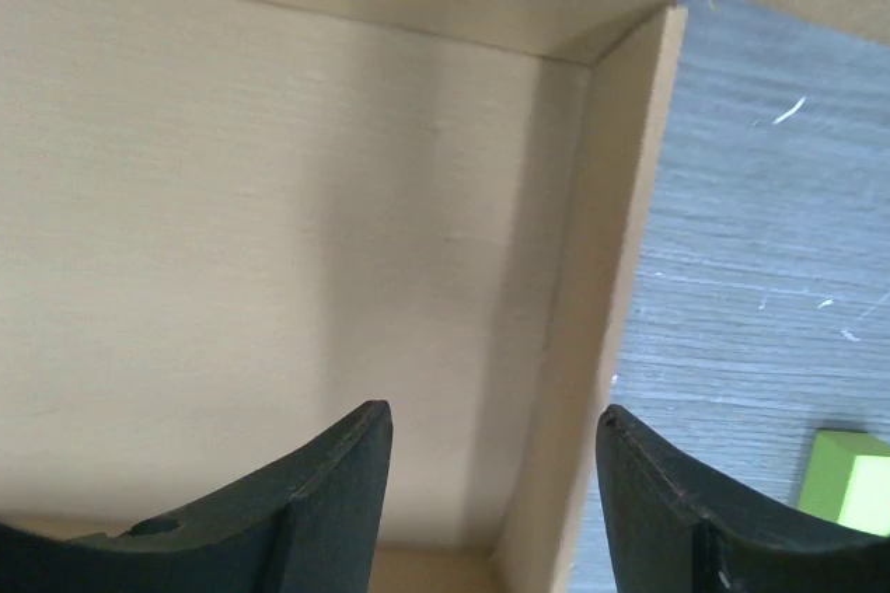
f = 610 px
[INFO] the green block L-R distance from jaws: right 136mm
[INFO] fingertip-to-box at (279, 213) distance: 105mm
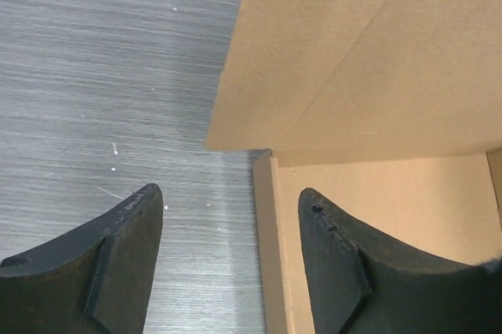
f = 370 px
[INFO] the box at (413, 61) L-R distance from jaws: right 90mm
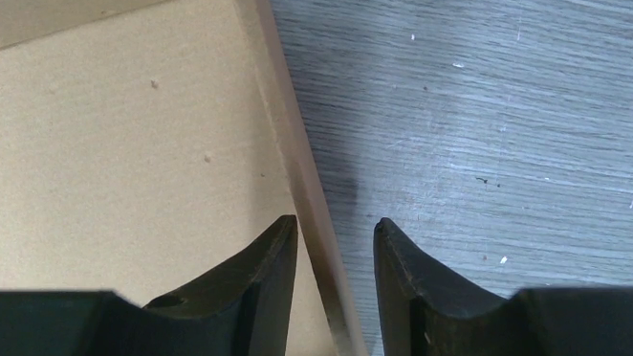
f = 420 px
[INFO] the cardboard at (127, 156) L-R distance from jaws: left 85mm
